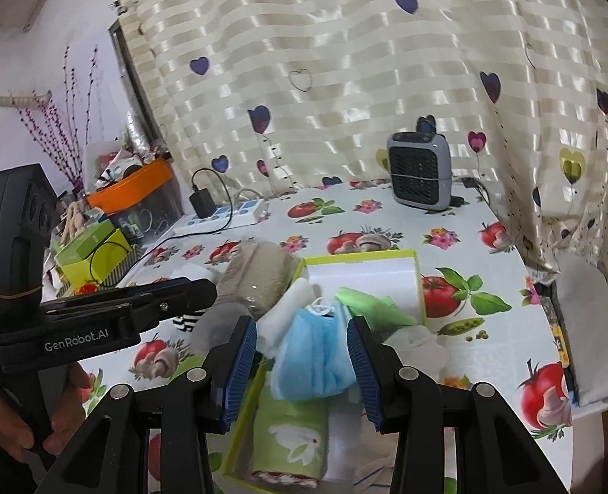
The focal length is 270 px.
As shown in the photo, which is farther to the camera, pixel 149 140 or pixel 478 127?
pixel 149 140

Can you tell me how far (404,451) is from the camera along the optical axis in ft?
0.154

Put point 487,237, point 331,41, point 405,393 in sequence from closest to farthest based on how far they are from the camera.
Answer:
point 405,393 < point 487,237 < point 331,41

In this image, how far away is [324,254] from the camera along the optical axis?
410 mm

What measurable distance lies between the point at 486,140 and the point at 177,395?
637 mm

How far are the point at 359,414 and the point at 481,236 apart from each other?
12.15 inches

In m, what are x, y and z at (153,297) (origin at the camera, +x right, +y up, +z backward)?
(-0.083, -0.027, -0.129)

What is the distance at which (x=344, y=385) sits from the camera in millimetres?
175

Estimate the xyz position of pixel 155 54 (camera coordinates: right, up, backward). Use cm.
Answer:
(-37.1, 49.3, -46.2)

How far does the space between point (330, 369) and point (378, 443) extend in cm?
6.9

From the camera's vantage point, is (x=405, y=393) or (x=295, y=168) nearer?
(x=405, y=393)

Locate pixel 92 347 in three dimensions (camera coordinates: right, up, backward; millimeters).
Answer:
(-90, -42, -81)

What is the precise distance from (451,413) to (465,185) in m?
0.532

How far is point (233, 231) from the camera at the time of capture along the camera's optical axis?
582 mm

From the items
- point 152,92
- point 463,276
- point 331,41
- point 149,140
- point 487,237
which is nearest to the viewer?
point 463,276

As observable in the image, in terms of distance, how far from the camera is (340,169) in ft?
1.961

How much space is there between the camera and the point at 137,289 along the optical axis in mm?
168

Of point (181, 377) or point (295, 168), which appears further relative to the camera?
point (295, 168)

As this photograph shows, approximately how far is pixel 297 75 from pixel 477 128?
39.4cm

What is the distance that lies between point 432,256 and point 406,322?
163 millimetres

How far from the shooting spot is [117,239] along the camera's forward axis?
0.607 metres

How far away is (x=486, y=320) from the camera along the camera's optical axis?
8.99 inches

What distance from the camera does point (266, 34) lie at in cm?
41.1
